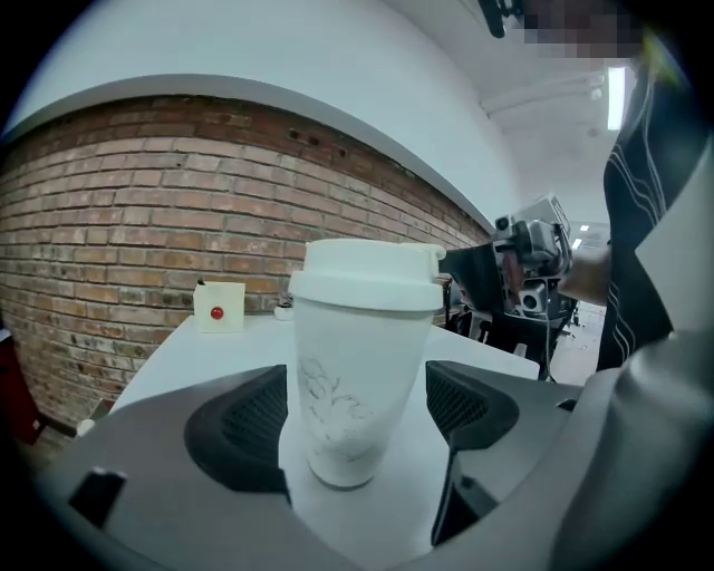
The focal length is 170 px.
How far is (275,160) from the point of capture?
0.431 meters

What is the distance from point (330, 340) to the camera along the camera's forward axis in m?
0.061

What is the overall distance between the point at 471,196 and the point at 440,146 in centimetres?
37.5

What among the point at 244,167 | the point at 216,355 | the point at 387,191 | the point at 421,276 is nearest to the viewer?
the point at 421,276

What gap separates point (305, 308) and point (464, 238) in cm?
134.7

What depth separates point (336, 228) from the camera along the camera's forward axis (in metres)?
0.582

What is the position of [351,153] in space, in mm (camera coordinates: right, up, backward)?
(-24, 517, -561)

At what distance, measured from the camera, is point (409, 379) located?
2.87 inches

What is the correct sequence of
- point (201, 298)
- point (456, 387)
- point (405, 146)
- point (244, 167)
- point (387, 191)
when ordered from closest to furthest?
point (456, 387)
point (201, 298)
point (244, 167)
point (405, 146)
point (387, 191)

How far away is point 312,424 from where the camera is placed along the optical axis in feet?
0.237

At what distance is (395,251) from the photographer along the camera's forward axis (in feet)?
0.228

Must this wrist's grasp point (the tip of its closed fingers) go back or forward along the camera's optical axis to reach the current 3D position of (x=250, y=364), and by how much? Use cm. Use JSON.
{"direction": "forward", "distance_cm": 13.7}

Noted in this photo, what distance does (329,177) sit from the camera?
0.537 metres

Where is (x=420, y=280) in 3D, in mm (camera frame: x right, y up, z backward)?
(34, 2, -90)

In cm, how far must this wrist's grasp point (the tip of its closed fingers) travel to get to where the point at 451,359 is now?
33.7

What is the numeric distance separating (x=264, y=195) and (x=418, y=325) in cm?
56.6

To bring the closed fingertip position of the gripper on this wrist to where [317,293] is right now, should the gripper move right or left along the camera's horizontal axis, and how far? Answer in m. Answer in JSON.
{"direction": "left", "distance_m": 0.025}

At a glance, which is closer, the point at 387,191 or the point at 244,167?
the point at 244,167

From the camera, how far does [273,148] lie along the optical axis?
42.0cm

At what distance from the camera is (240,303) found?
0.353 meters

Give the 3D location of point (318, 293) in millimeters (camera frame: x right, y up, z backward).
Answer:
(-16, -4, -68)

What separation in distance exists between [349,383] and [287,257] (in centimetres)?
51.4

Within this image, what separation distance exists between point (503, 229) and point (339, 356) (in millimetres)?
247

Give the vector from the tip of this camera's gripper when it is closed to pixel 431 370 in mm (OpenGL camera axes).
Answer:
(29, 9, 33)

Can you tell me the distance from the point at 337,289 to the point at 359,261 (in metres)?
0.018

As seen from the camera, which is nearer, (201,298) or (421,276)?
(421,276)

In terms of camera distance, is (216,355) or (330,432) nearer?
(330,432)
